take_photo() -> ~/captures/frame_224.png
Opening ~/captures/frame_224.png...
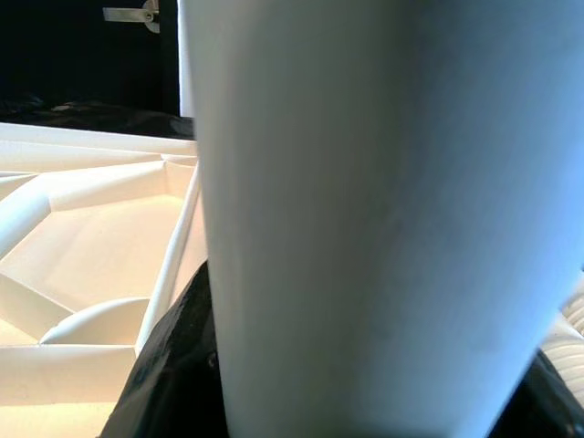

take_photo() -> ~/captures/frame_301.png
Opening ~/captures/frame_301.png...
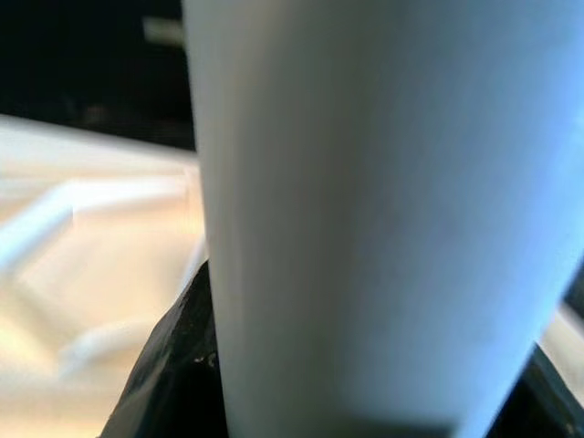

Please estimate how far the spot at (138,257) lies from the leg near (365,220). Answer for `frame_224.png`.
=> approximately 226 mm
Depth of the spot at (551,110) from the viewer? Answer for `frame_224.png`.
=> approximately 44 mm
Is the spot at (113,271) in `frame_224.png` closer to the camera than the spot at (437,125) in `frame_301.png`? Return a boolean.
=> false
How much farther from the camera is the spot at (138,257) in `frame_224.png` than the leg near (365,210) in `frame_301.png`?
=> 193 mm
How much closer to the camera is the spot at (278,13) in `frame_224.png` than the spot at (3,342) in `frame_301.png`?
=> 125 mm
